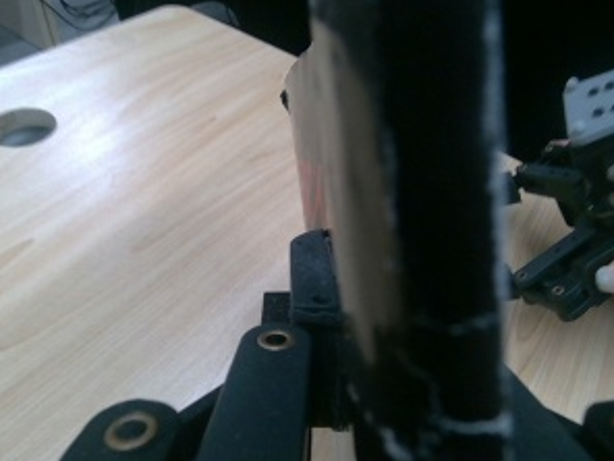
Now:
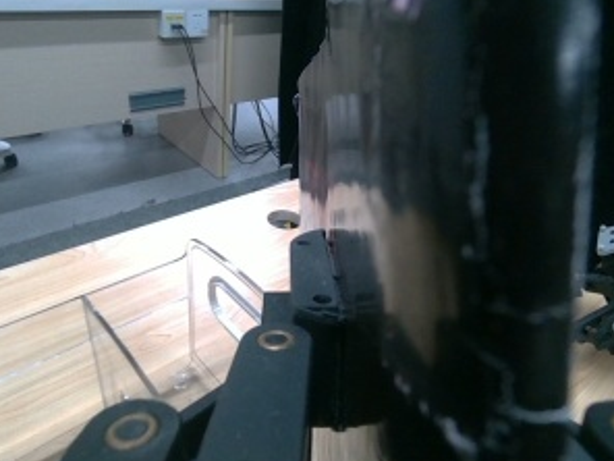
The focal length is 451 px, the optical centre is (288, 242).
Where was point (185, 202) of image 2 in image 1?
hidden
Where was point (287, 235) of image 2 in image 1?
[24, 158]
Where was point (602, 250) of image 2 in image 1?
[580, 133]
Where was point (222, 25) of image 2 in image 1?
out of view
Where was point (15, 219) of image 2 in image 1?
out of view
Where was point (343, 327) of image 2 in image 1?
on the gripper
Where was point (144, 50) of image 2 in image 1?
out of view
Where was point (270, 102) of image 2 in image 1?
out of view
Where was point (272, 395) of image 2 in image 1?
on the gripper
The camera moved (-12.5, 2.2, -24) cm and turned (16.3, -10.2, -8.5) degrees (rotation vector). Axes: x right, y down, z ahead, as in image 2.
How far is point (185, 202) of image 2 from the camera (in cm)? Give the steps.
In image 1: hidden, so can't triangulate
Depth by eye ≈ 173.1 cm
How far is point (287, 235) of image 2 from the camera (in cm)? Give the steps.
In image 1: (24, 158)
Lens distortion: small
Corrected for the turn = (24, 158) rotated by (-16.3, 10.2, 8.5) degrees = (131, 260)
Shift in x = 131 − 287 = -156 px
Pixels from centre = 131 − 288 = -157 px
Depth = (focal length × move right − pixels from centre × move ahead) / shift = (451 × (-12.5) − (-157) × (-24)) / (-156) = (-5637.5 − 3768) / (-156) = -9405.5 / (-156) = 60.3 cm
